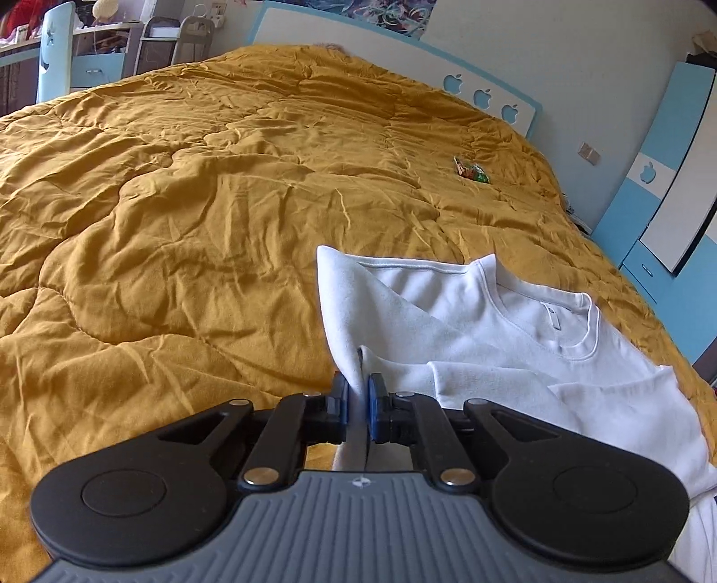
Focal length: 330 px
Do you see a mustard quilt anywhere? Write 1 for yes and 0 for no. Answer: 1
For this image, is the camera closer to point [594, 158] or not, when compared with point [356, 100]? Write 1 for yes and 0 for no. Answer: 0
